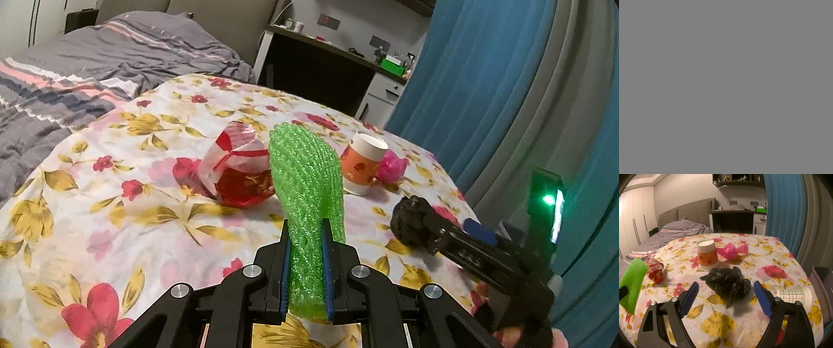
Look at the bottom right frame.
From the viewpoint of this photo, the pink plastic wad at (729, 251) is 10 inches away.
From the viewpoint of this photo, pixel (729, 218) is 54 inches away.
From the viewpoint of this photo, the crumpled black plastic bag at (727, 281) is 6 inches away.
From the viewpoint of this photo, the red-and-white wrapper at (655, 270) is 7 inches away.
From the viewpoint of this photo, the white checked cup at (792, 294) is 4 inches away.
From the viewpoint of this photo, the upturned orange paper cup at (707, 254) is 9 inches away.
